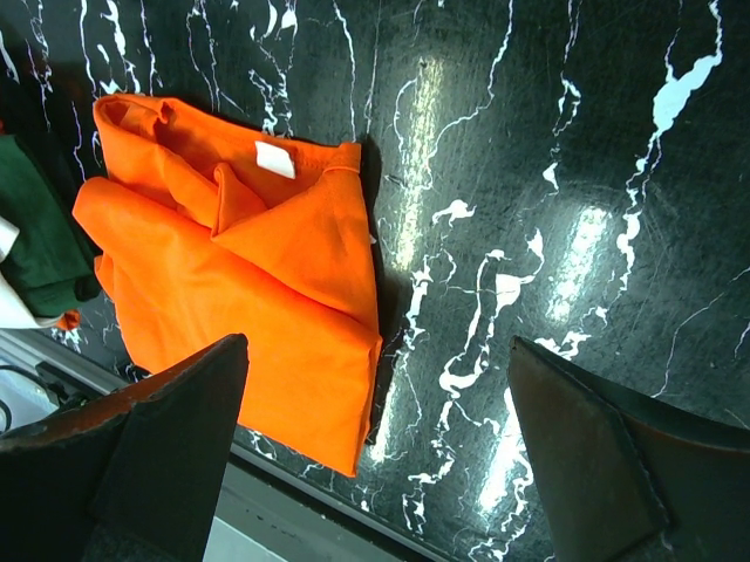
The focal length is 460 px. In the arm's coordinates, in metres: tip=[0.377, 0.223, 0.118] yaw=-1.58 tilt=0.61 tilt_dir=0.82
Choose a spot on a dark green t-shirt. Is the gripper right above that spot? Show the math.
Dark green t-shirt: pixel (41, 234)
Where the gripper would land: (471, 238)
Gap right in the picture ≈ -0.318 m
Gap up in the picture ≈ -0.035 m
Picture right, in the arm's axes = (cos(yaw), sin(yaw)) = (cos(-1.58), sin(-1.58)) = (-0.009, -1.000)
Picture up, in the arm's axes = (-sin(yaw), cos(yaw)) = (1.000, -0.009)
Move = gap right × picture right + gap up × picture up = -0.318 × (-0.009, -1.000) + (-0.035) × (1.000, -0.009) = (-0.032, 0.318) m
Target = tip + move = (0.377, 0.223) + (-0.032, 0.318) = (0.345, 0.541) m
Length of the move = √((-0.032)² + 0.318²) = 0.320 m
Lined up (within 0.02 m)? 0.320 ≥ 0.02, so no
